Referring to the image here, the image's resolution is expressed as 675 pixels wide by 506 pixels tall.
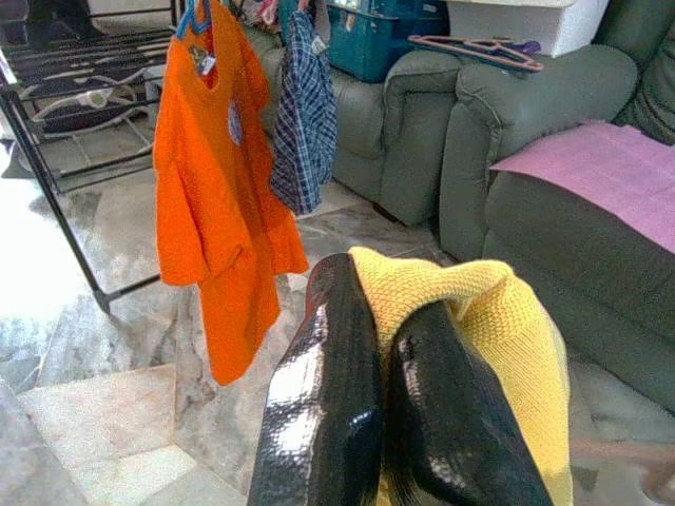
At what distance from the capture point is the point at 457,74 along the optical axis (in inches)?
42.77

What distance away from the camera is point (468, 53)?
107.4 centimetres

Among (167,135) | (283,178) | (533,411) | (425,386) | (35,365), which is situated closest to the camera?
(425,386)

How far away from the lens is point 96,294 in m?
1.10

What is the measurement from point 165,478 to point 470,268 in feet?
3.04

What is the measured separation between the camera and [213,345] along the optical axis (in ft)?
2.65

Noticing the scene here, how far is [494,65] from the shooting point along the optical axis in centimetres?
103.3

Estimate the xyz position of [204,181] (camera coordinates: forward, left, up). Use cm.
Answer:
(59.1, 18.9, 9.8)

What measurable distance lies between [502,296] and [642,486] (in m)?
1.05

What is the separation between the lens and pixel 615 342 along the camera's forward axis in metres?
0.94

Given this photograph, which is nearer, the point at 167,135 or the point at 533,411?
the point at 533,411

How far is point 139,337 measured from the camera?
1.07 metres

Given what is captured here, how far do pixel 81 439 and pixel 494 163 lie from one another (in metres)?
1.09

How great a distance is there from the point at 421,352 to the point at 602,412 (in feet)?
3.71

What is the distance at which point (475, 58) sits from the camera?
3.491 ft

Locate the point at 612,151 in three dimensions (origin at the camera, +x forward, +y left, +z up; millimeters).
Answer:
(994, -631, 238)

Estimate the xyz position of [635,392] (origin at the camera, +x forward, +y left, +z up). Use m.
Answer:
(1.019, -0.701, -0.333)

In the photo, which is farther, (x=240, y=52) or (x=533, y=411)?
(x=240, y=52)

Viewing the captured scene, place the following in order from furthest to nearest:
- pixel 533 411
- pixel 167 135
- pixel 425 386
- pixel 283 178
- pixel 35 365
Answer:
pixel 35 365, pixel 283 178, pixel 167 135, pixel 533 411, pixel 425 386

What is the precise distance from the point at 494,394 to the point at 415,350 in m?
0.01

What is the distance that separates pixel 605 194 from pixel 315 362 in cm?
96.2

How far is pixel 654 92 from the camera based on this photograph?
115.0cm

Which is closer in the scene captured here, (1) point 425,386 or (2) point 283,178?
(1) point 425,386
